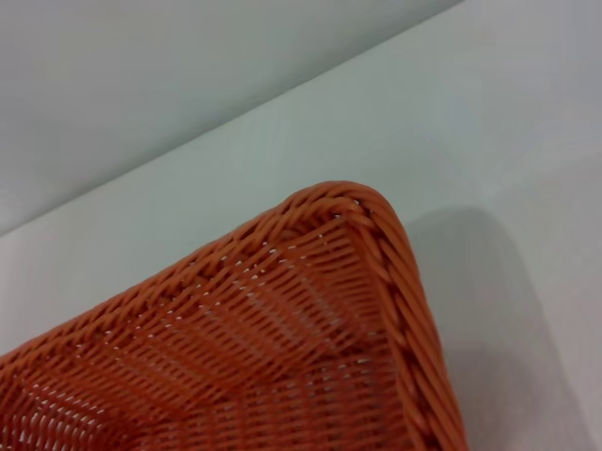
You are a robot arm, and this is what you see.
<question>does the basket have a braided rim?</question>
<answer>Yes, its rim is braided.</answer>
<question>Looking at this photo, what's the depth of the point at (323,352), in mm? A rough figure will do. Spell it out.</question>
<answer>two hundred ninety-seven millimetres</answer>
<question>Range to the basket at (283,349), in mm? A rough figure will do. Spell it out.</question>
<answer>two hundred ninety-nine millimetres</answer>
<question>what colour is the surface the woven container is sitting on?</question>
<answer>It's white, looking slightly grey in this light.</answer>
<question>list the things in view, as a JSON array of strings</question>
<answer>["orange-red woven basket", "white surface"]</answer>
